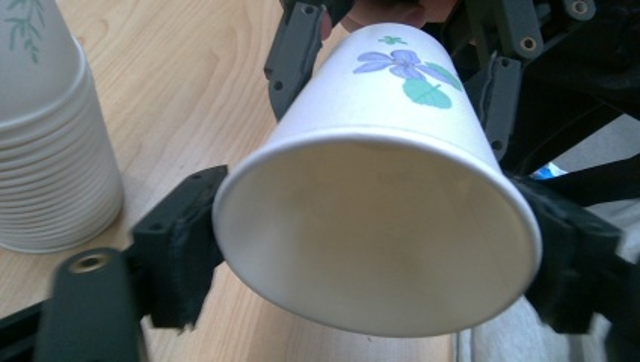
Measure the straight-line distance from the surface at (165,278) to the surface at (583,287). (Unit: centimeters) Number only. 8.3
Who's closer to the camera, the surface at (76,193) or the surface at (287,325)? surface at (76,193)
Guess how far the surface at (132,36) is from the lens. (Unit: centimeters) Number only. 30.2
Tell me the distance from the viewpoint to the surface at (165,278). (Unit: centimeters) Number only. 6.6
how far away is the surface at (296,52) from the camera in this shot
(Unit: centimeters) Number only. 10.8
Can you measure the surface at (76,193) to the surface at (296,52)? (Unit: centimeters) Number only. 13.7
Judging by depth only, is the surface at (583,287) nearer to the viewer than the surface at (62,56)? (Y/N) Y.
